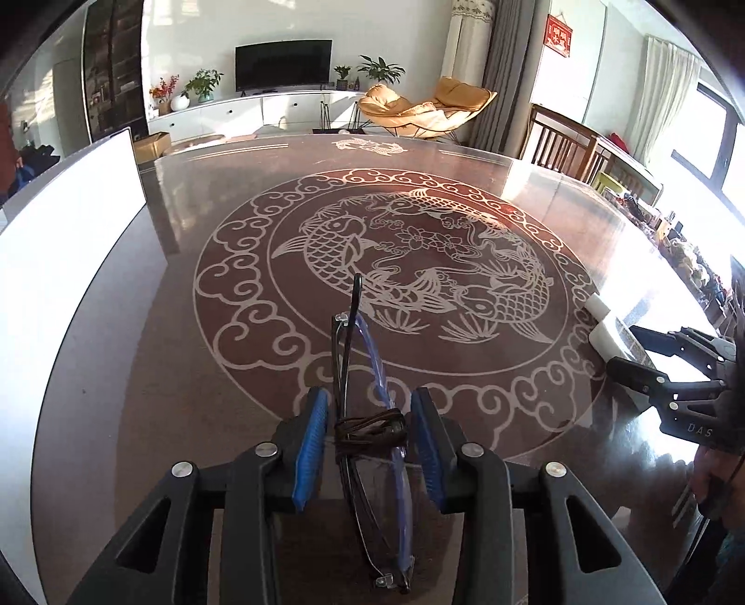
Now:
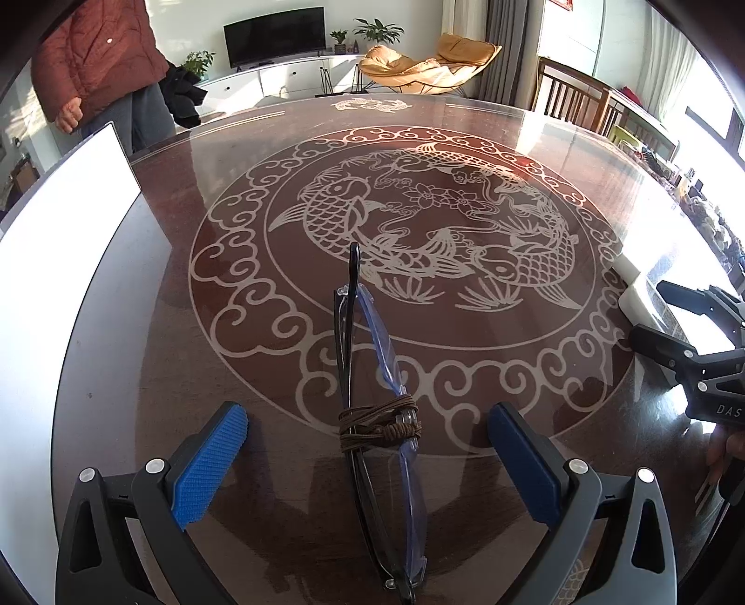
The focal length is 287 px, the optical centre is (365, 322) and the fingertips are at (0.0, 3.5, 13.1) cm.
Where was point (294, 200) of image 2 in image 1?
[296, 232]
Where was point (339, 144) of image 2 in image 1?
[338, 183]
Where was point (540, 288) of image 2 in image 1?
[516, 324]
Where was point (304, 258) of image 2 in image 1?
[304, 285]
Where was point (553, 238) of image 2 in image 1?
[530, 281]
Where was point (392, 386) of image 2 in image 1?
[384, 403]
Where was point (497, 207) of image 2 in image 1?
[480, 251]
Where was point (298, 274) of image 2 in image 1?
[298, 299]
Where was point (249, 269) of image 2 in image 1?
[253, 291]
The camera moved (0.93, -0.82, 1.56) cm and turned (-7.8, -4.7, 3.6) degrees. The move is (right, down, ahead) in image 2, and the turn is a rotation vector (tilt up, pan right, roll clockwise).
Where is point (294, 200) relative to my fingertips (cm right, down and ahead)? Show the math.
Same point in image 1: (296, 232)
Lens distortion: small
Corrected for the turn = (296, 232) rotated by (7.8, 4.7, -3.6) degrees = (311, 193)
Disparity in x = 311 - 294 = 17 px
Pixels from centre = 311 - 365 = -54 px
Depth = (focal length · move right - pixels from centre · move ahead) / disparity = (287 · 0.93 - (-54) · 1.56) / 17 = (266.91 - (-84.24)) / 17 = 351.15 / 17 = 20.7 cm
Right of the camera ≈ -5.5 cm
Down from the camera ≈ -9.6 cm
Offset = (right, down, depth) - fingertips = (-5.5, -9.6, 20.7) - (0.0, 3.5, 13.1) = (-5.5, -13.1, 7.6) cm
Is that point where the fingertips would close? no
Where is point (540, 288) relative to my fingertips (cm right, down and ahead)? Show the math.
Same point in image 1: (516, 324)
Lens distortion: too large to triangulate
Depth by eye ≈ 15.4 cm
Right of the camera ≈ 10.9 cm
Down from the camera ≈ -2.1 cm
Offset = (right, down, depth) - fingertips = (10.9, -2.1, 15.4) - (0.0, 3.5, 13.1) = (10.9, -5.6, 2.3) cm
Is that point where the fingertips would close? no
